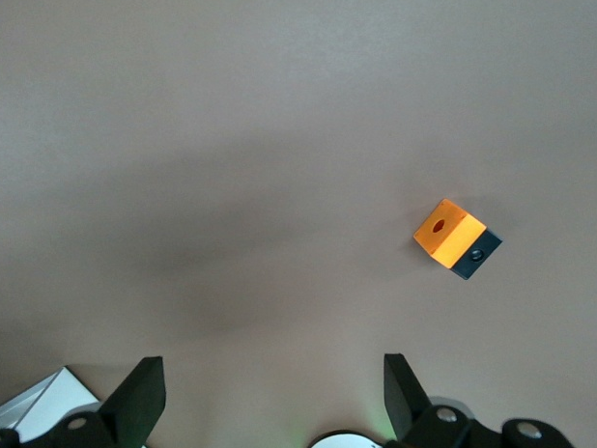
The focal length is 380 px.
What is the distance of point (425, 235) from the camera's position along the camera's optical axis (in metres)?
0.520

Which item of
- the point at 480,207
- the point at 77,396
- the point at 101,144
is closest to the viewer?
the point at 101,144

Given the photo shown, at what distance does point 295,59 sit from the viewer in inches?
18.25

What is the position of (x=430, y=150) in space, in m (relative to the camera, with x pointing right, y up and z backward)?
(0.179, 0.100, -0.507)

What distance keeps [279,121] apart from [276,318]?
0.978 ft

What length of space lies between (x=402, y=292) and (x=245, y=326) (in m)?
0.250

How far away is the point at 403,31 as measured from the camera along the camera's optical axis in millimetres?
457

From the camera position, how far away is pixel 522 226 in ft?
1.802

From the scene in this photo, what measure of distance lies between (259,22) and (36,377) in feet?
2.100

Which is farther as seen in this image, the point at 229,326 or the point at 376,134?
the point at 229,326

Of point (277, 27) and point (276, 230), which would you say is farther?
point (276, 230)

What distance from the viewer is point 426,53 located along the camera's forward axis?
1.531 feet

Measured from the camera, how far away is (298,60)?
46.4cm

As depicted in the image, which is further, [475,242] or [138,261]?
[138,261]

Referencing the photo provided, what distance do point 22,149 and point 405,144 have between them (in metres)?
0.507

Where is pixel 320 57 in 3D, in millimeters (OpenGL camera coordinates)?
(27, 207, -464)

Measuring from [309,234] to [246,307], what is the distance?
153mm

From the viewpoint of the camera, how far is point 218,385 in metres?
0.624

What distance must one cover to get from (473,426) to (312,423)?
632mm

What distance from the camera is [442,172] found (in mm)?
518

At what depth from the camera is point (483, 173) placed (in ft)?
1.708

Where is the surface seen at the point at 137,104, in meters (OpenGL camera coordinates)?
(-0.205, 0.152, -0.474)

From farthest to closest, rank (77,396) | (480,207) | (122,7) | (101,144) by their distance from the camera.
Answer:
(77,396), (480,207), (101,144), (122,7)
